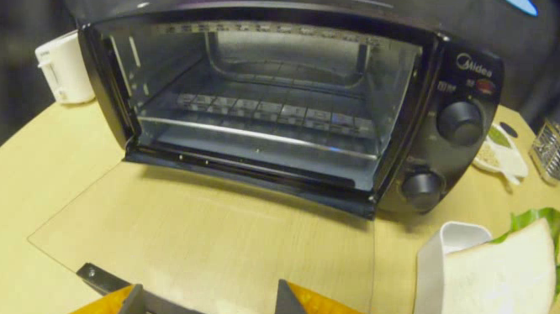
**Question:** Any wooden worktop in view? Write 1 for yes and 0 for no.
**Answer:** 1

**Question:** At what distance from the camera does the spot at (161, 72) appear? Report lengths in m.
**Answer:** Around 0.288 metres.

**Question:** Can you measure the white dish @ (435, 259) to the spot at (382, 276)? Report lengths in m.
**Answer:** Around 0.055 metres.

